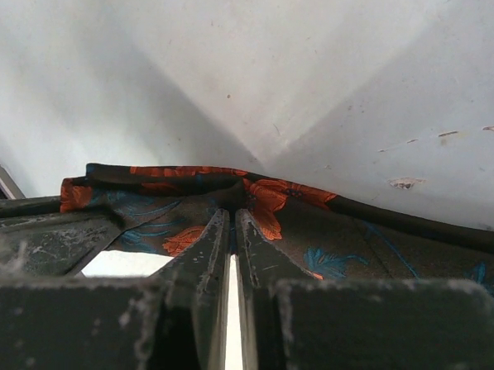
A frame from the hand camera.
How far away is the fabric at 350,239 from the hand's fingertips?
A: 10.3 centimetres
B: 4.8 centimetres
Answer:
B
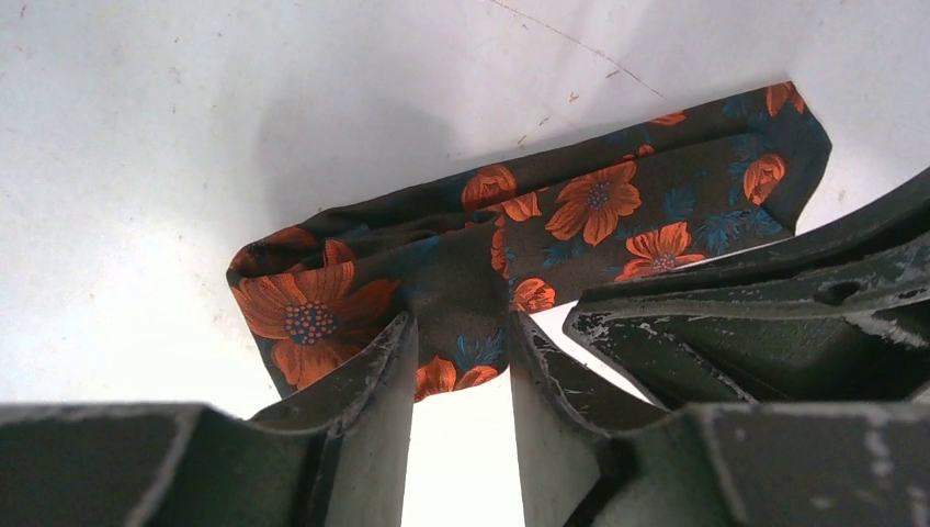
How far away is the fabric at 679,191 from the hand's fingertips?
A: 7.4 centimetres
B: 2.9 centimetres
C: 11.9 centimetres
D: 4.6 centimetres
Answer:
C
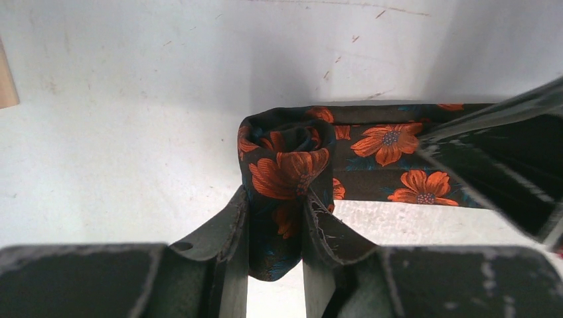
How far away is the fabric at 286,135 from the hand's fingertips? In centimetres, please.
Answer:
3.1 centimetres
